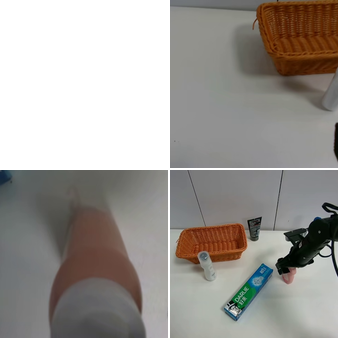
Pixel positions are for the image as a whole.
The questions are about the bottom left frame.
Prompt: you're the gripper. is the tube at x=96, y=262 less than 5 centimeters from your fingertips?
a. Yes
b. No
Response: a

